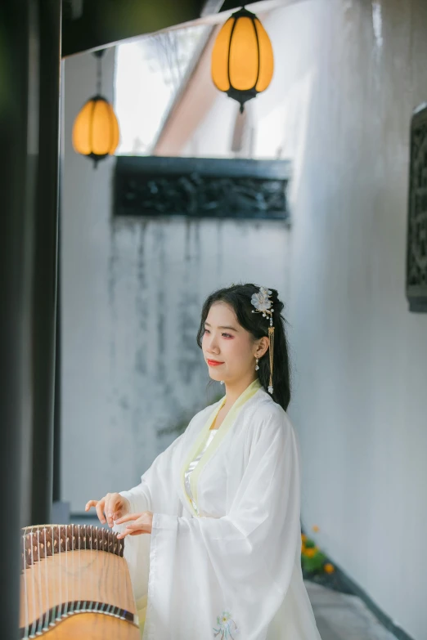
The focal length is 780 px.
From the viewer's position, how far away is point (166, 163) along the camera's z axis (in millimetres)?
5391

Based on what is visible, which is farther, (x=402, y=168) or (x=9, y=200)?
(x=402, y=168)

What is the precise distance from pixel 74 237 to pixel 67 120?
81 cm

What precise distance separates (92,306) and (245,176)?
1415 mm

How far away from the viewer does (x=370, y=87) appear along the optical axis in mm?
4023

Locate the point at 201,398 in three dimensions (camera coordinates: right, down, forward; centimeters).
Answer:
(-8, 56, 557)

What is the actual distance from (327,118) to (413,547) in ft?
8.67

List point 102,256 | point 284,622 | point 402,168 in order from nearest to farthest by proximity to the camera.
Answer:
point 284,622
point 402,168
point 102,256

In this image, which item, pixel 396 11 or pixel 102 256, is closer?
pixel 396 11

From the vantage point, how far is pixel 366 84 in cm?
409

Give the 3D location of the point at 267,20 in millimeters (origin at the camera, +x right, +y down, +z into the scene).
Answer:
(426, -2383, 6207)

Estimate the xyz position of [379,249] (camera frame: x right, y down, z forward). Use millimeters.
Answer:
(825, -349, 3863)

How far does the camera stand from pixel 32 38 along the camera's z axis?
1377 millimetres

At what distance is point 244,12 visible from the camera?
377cm

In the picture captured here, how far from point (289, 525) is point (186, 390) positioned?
3.45m

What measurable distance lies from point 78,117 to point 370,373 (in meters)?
2.56

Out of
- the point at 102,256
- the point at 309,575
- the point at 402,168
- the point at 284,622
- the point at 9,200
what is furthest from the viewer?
the point at 102,256

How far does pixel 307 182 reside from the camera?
5199 millimetres

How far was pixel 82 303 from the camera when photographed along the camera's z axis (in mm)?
5496

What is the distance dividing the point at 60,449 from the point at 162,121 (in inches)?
185

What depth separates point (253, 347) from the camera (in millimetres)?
2402

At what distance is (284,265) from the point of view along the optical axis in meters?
5.58
